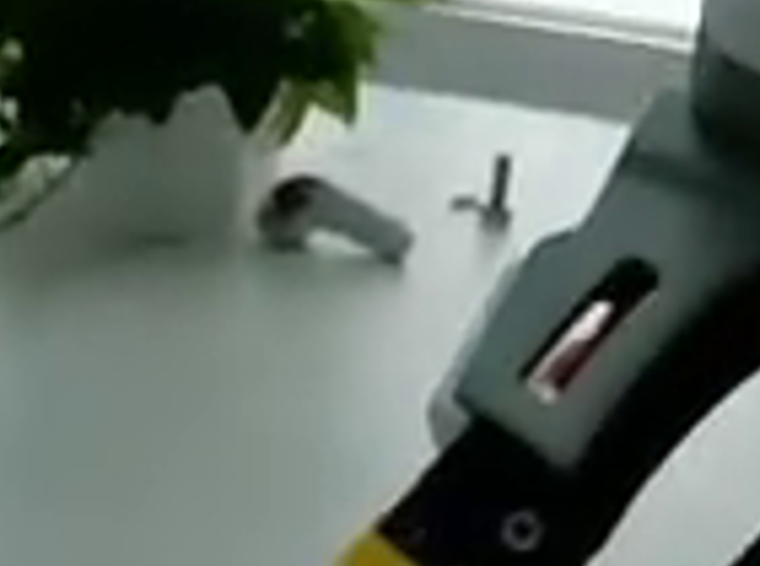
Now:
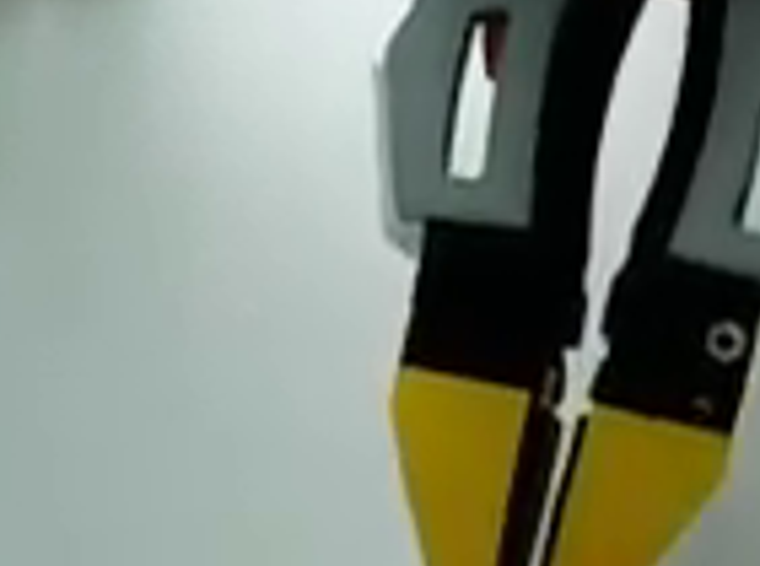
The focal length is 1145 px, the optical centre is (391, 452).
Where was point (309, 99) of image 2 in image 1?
hidden
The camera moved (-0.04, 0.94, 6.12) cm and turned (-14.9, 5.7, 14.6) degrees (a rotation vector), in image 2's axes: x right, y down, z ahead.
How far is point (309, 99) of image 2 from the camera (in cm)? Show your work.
Match in image 1: hidden, so can't triangulate
Depth by eye ≈ 48.0 cm
